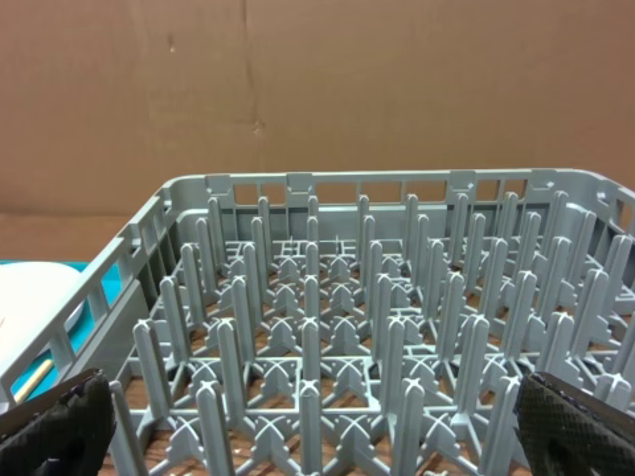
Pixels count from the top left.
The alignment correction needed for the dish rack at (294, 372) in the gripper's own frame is 1.7 cm left and 16.2 cm down.
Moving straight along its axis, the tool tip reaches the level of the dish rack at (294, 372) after 18.5 cm.
